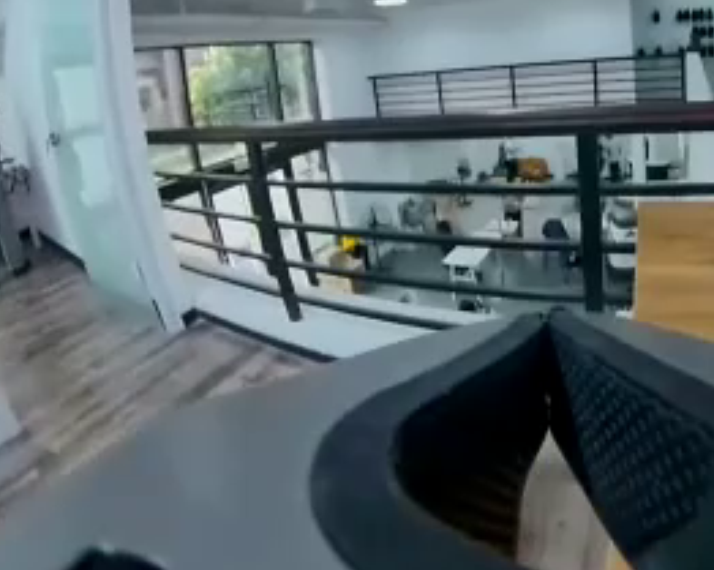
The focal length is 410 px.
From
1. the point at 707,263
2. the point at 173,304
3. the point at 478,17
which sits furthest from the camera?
the point at 478,17

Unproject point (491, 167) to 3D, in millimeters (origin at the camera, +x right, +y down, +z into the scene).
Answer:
(2585, -2242, 7734)

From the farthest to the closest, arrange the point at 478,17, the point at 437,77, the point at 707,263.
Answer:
the point at 437,77
the point at 478,17
the point at 707,263

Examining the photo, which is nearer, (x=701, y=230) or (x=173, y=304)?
(x=701, y=230)

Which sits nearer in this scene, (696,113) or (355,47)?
(696,113)

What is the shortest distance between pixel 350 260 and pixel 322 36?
3867 mm

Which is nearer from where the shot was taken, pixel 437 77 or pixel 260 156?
pixel 260 156

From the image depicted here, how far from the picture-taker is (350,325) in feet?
6.534

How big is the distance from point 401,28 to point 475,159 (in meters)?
2.995

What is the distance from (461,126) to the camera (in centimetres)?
113.5

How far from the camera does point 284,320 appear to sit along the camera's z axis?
2.158m

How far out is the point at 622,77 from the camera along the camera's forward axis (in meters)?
4.998

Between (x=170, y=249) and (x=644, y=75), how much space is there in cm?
664.0

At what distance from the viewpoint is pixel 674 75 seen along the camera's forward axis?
453.4cm

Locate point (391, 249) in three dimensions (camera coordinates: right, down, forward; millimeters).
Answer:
(631, -659, 8228)

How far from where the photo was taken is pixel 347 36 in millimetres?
6753

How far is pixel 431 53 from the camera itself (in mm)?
6421

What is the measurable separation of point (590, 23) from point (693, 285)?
6484 mm

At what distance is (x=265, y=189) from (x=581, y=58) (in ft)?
19.355

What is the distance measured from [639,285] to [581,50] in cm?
644.5

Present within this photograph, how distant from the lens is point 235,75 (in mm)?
5853

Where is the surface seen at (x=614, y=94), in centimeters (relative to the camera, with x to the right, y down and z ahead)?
(401.8, -290.2, 520.3)

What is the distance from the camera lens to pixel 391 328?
1897 millimetres
